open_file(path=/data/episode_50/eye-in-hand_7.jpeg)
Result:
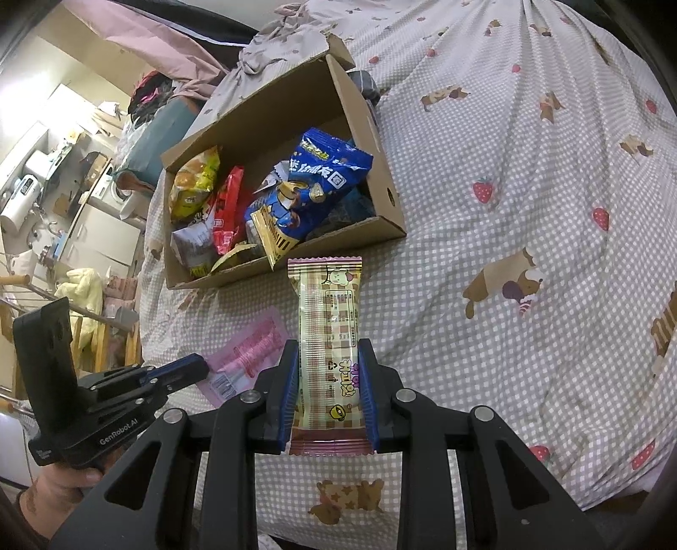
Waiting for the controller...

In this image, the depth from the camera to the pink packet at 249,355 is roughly 0.287 m.
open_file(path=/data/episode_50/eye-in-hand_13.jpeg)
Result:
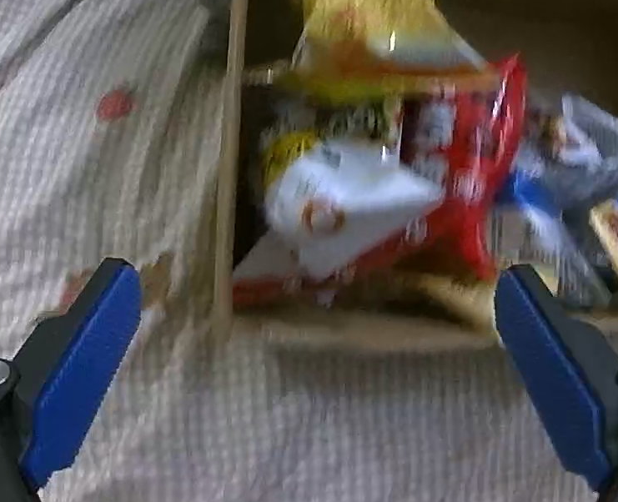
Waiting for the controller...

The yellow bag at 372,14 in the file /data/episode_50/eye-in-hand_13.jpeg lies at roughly 0.167 m from the camera.
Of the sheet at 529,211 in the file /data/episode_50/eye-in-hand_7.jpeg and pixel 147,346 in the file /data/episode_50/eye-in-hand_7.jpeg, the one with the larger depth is pixel 147,346 in the file /data/episode_50/eye-in-hand_7.jpeg.
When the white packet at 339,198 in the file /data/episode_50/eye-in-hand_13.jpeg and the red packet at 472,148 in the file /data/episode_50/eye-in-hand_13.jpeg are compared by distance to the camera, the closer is the white packet.
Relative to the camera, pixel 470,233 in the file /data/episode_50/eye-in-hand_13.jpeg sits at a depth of 0.205 m.
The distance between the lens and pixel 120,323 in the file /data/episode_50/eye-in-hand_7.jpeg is 1.253 m.
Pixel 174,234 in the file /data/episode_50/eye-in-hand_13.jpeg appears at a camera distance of 0.261 m.
